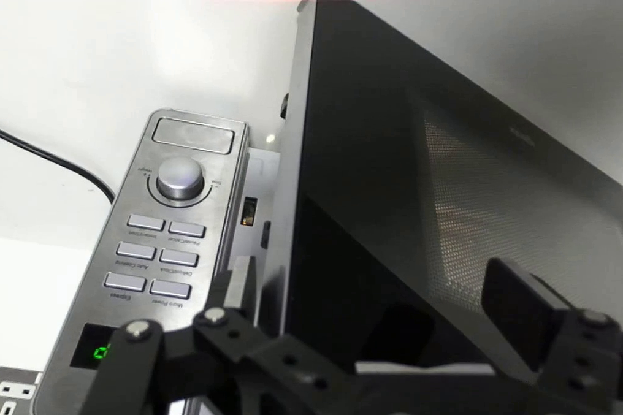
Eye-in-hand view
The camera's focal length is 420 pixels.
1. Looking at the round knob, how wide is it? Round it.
approximately 0.03m
